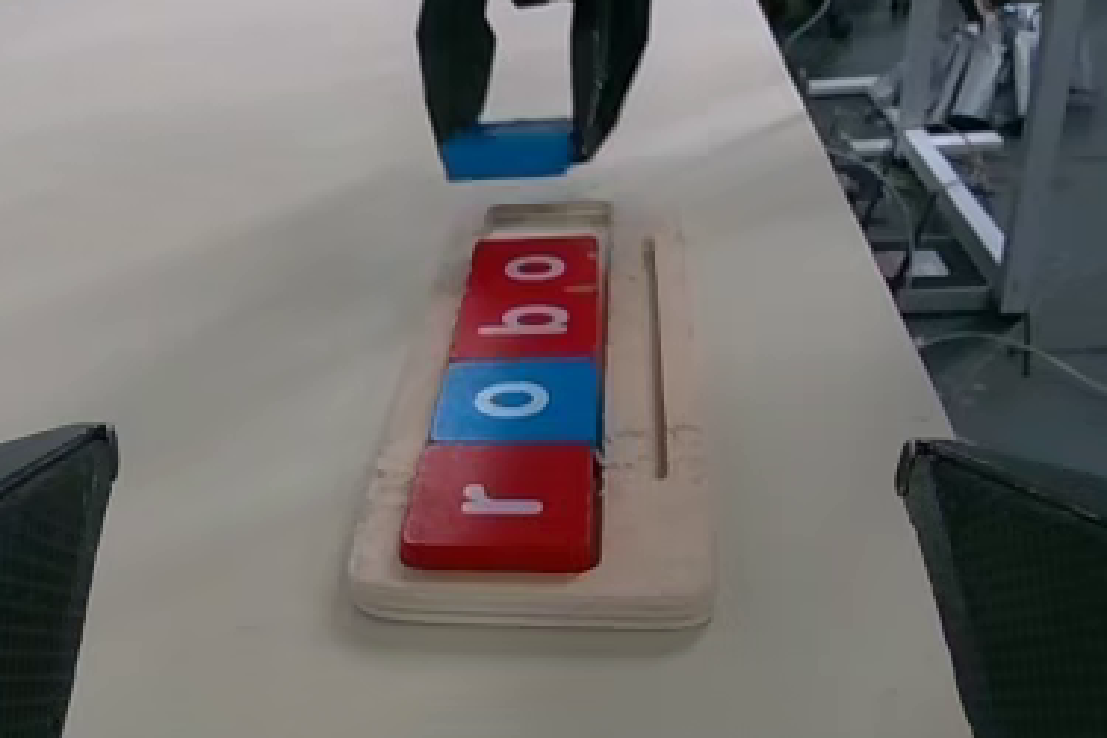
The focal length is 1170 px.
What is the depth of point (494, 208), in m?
0.306
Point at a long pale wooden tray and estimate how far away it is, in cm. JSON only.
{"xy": [650, 583], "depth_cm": 18.4}
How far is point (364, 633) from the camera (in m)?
0.191
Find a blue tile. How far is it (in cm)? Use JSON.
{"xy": [538, 399], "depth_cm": 22.5}
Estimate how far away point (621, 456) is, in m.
0.214
